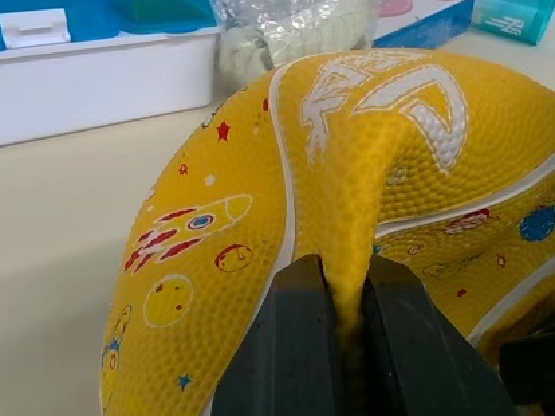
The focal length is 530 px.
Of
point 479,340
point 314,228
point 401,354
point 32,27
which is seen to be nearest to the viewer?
point 401,354

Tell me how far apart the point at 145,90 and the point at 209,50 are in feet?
0.183

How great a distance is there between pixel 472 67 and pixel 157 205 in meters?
0.086

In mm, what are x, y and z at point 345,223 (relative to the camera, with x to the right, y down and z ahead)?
(11, 3, 84)

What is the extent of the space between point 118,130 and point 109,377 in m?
0.292

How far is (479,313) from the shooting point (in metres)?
0.138

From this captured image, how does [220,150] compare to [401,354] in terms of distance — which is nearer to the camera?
[401,354]

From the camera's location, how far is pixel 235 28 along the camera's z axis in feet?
1.224

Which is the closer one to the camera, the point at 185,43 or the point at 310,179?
the point at 310,179

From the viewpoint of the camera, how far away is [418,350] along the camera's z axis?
6.6 centimetres

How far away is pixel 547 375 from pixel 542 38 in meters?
0.602

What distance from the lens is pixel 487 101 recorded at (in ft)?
0.364

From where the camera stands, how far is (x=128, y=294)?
0.125 metres

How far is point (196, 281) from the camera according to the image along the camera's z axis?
0.370ft

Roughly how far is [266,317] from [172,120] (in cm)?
34.1

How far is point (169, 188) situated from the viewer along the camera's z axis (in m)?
0.146

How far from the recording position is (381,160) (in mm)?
87

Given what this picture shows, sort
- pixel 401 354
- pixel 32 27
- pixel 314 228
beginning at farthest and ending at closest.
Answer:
1. pixel 32 27
2. pixel 314 228
3. pixel 401 354

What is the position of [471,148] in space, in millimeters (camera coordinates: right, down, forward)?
(39, -12, 106)

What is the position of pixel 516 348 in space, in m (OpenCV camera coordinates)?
(0.061, 0.036, 0.134)

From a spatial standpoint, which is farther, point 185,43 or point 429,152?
point 185,43

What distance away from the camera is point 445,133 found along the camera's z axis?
10.0cm

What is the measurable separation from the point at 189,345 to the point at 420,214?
52 mm
